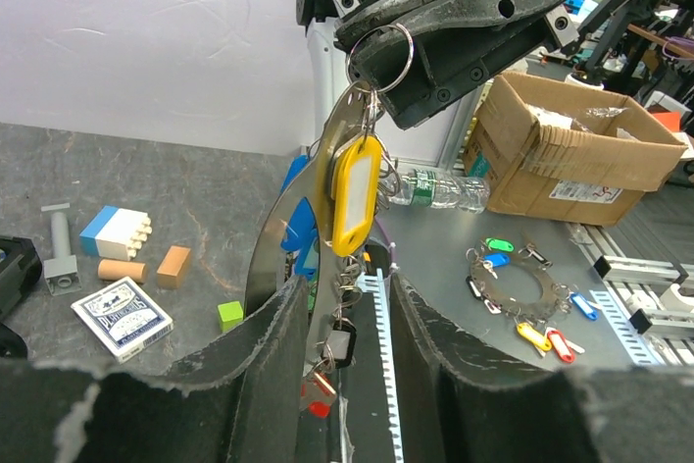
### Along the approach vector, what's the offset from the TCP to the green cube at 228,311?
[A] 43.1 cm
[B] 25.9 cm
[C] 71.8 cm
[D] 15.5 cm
D

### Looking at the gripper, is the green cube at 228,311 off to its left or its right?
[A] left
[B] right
A

